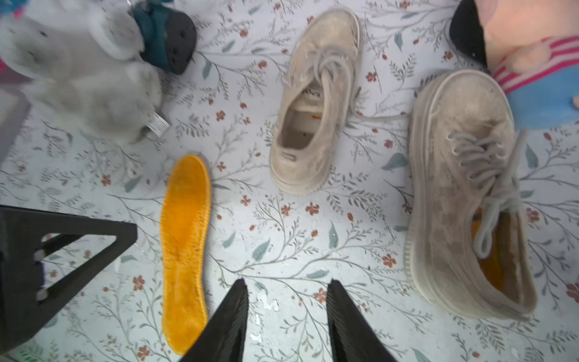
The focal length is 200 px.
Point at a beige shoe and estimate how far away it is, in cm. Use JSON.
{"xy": [465, 255], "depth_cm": 16.8}
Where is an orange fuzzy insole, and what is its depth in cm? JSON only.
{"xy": [188, 198], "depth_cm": 28.5}
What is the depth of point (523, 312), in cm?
14.2
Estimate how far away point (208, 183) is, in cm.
28.7
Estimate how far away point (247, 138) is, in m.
0.308
